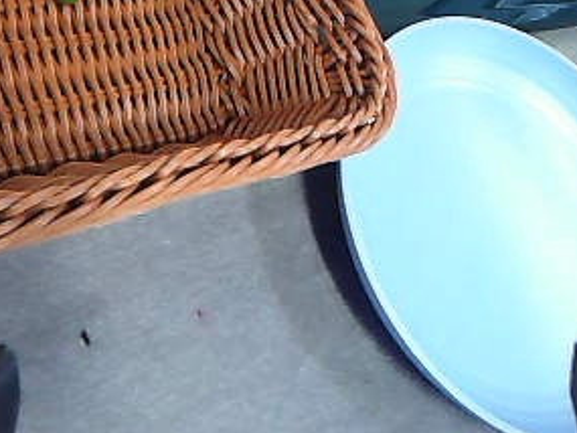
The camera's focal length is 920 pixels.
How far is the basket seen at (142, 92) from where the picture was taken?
34.7 cm

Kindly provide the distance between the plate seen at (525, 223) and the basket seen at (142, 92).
19.5 cm

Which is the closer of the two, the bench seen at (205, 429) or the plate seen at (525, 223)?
the bench

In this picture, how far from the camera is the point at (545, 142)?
46.3 cm

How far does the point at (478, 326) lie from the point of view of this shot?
39.6 cm

